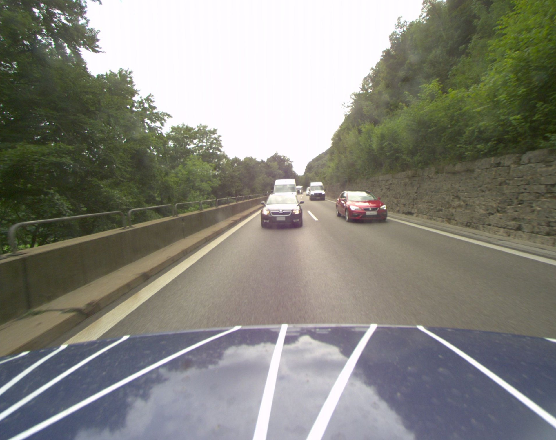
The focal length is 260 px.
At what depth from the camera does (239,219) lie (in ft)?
48.3

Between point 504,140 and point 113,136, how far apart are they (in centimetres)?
1611

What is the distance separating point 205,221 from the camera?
1057 centimetres

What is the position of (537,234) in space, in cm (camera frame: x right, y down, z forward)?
(628, 32, 628)

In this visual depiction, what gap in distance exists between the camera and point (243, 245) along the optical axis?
27.8ft

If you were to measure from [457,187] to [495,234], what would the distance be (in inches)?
102

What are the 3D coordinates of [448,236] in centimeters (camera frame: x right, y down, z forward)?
(564, 52, 865)

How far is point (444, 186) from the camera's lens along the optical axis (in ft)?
34.1

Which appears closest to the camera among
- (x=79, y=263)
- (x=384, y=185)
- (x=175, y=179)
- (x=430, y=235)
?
(x=79, y=263)

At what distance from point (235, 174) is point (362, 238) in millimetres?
33656

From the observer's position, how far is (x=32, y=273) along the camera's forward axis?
3605 millimetres

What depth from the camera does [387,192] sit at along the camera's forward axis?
16.4m

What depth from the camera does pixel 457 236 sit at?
333 inches

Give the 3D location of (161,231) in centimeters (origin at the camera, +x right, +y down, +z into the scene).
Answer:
(-304, 27, 709)

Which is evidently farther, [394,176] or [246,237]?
[394,176]

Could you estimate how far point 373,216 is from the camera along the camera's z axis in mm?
13479

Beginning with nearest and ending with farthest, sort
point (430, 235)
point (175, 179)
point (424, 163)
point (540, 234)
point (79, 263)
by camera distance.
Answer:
point (79, 263)
point (540, 234)
point (430, 235)
point (424, 163)
point (175, 179)

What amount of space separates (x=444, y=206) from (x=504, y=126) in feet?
11.7

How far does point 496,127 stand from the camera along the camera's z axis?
7.64m

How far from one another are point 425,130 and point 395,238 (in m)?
5.92

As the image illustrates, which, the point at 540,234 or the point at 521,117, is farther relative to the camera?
the point at 521,117

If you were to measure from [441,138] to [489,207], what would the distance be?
3.54m

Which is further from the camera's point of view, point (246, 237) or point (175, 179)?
point (175, 179)
